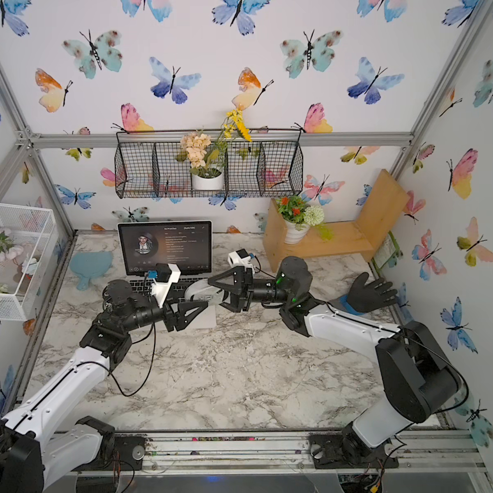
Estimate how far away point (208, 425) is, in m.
0.798
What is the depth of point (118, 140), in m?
0.938
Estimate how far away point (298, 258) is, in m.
0.673
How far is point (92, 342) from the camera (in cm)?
59.2
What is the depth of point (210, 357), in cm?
91.4
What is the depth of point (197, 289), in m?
0.706
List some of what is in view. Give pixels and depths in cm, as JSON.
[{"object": "pink artificial flower with stem", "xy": [0, 245], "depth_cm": 72.4}, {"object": "white pot with beige flowers", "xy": [205, 157], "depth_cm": 84.9}, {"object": "white ribbed flower pot", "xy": [292, 236], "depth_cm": 105.5}, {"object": "green artificial plant with flowers", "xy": [295, 209], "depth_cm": 97.6}, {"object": "wooden desktop shelf", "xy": [318, 241], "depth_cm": 109.4}]
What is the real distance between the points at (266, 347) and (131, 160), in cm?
71.9
